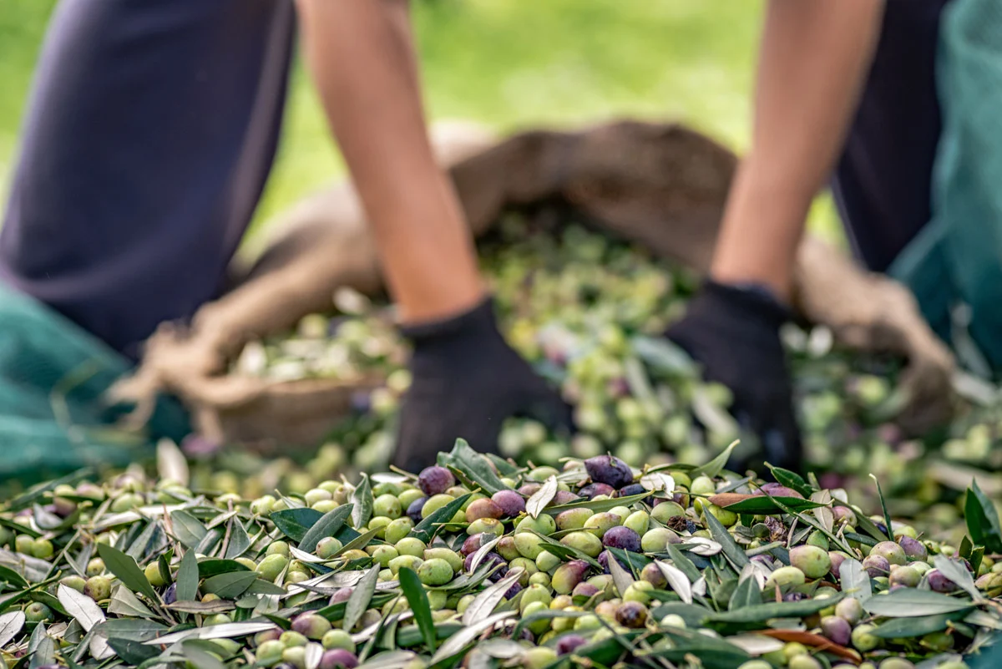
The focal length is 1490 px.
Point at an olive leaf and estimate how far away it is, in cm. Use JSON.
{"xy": [771, 612], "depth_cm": 58.3}
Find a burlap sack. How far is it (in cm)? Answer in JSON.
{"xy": [493, 181], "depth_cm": 114.5}
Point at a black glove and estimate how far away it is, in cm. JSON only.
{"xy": [746, 365], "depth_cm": 90.8}
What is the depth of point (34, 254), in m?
1.085
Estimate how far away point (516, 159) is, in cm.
114.5
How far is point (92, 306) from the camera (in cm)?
109.3
